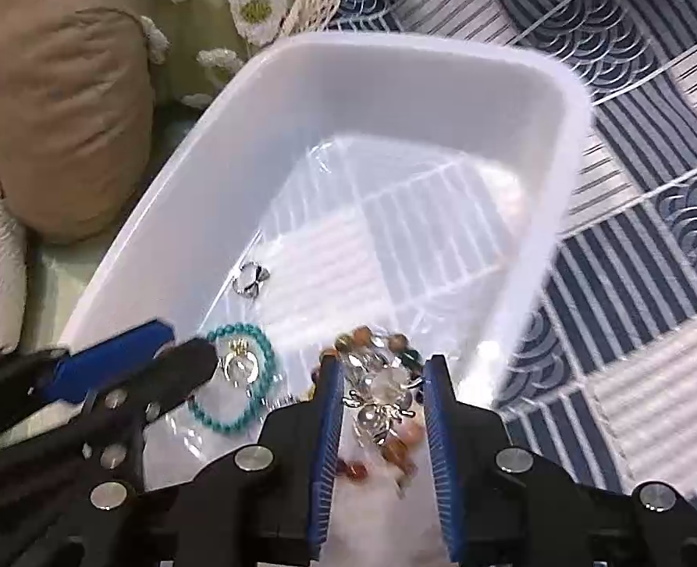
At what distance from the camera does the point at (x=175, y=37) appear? The depth is 0.298 meters.
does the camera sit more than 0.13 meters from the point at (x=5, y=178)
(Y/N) Y
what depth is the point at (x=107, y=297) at 0.241 meters from the camera.
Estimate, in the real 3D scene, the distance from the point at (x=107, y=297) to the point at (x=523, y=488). About 0.236 meters, straight-line.
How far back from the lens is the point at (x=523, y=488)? Looks like 0.070 meters.
